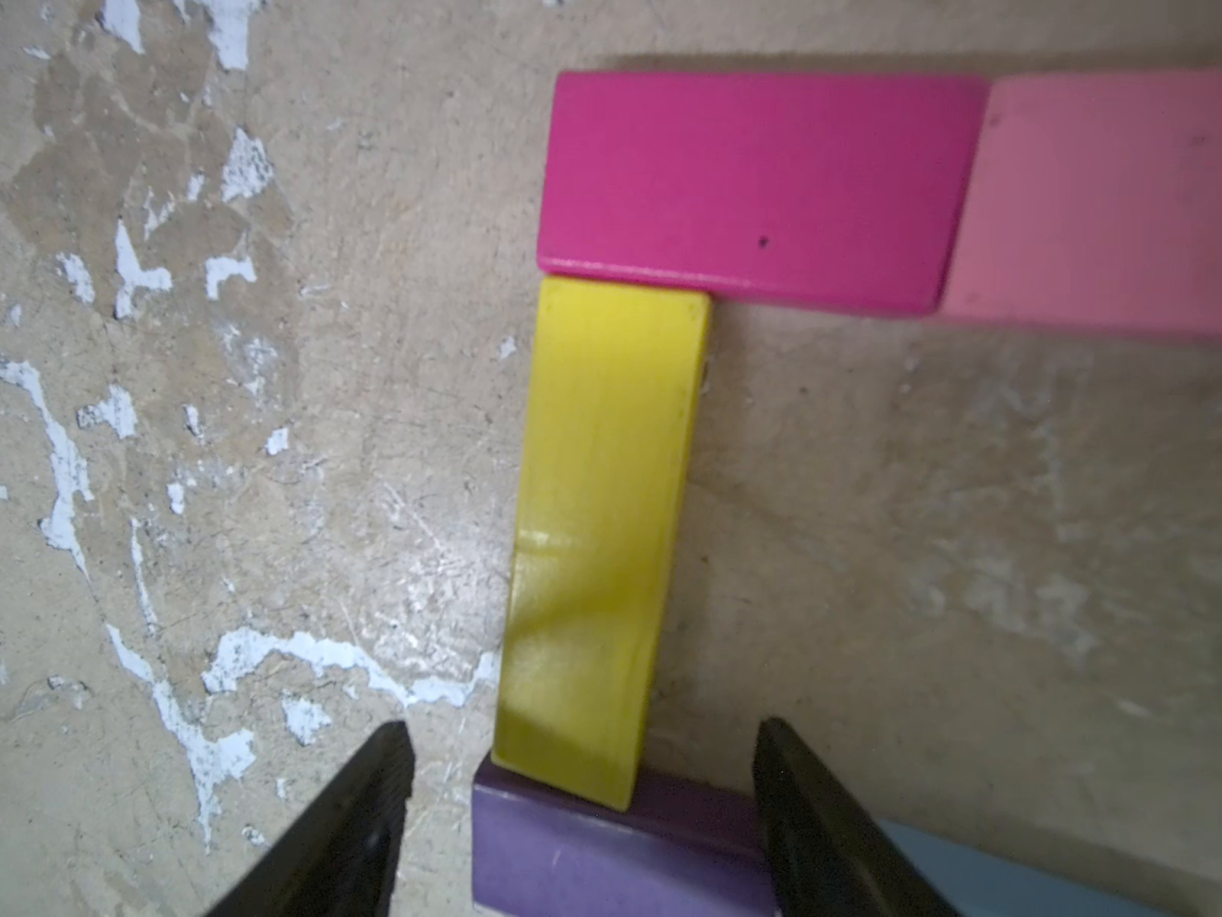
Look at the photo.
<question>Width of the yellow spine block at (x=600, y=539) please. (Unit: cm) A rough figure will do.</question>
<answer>3 centimeters</answer>
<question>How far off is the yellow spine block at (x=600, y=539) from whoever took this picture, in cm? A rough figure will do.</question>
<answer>9 centimeters</answer>
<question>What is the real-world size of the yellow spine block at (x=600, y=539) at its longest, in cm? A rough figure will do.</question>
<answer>9 centimeters</answer>
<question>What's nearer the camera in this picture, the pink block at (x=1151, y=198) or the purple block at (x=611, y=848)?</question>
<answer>The pink block</answer>
